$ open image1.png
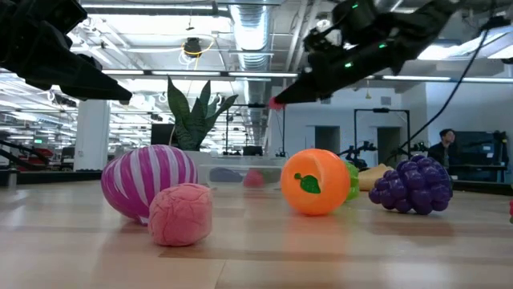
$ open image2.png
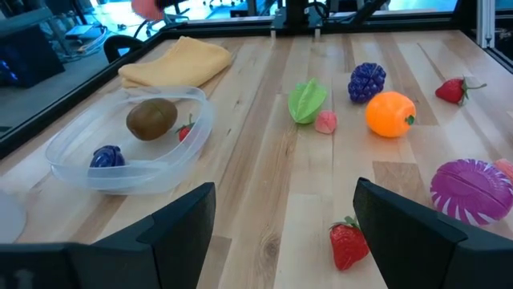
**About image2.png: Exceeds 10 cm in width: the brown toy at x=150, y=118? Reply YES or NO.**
NO

